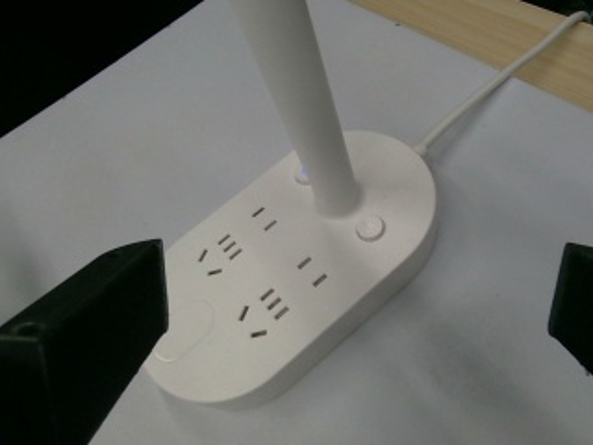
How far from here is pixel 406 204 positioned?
202mm

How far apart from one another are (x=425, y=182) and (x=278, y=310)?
9.9cm

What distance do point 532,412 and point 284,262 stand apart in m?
0.13

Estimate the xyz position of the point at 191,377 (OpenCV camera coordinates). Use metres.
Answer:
(-0.049, 0.073, 0.190)

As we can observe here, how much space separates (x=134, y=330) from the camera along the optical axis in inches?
3.09

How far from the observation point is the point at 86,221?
30.6 centimetres

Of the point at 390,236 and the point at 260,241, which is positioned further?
the point at 260,241

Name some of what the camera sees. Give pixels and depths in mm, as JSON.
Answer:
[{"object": "round button", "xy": [369, 227], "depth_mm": 199}, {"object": "stem", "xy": [301, 84], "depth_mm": 142}]

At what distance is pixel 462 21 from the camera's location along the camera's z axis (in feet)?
0.99

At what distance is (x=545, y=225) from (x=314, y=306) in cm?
13.0

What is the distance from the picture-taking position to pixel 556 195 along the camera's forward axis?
0.694 ft

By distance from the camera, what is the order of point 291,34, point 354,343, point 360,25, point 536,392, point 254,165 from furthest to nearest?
point 360,25 > point 254,165 > point 354,343 > point 536,392 > point 291,34

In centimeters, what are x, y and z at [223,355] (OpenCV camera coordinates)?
(-3.4, 6.2, 19.1)

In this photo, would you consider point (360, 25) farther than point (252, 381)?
Yes

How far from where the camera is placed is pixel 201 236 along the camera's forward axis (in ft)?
0.76

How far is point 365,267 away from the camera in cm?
19.1

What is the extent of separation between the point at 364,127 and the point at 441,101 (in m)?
0.06

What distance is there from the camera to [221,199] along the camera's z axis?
0.916ft
